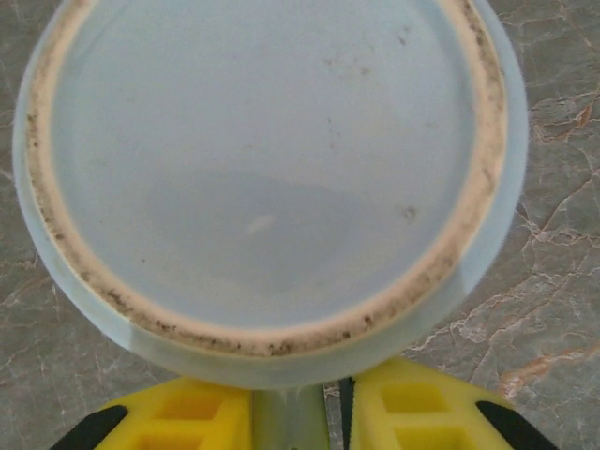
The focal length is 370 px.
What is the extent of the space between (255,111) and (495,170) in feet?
0.154

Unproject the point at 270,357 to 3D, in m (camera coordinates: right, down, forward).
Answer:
(-0.004, 0.024, 0.066)

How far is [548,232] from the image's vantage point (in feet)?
0.476

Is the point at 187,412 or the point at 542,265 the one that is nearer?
the point at 187,412

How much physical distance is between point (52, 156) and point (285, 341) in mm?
58

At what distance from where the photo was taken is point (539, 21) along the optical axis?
6.20 inches

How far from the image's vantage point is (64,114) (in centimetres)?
7.4

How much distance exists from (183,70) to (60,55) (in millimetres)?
26

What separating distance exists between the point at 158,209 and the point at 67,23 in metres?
0.044

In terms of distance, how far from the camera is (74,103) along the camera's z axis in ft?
0.242

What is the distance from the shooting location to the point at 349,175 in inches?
2.76

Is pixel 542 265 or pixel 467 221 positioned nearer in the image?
pixel 467 221

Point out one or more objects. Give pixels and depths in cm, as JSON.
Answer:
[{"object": "mug", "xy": [268, 168], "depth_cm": 7.2}]

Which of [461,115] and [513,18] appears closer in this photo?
[461,115]

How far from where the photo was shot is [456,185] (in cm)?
6.7

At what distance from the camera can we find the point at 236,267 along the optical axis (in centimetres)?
6.9

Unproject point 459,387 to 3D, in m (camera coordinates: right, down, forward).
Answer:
(0.030, 0.030, 0.068)

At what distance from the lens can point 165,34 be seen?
7.5 centimetres
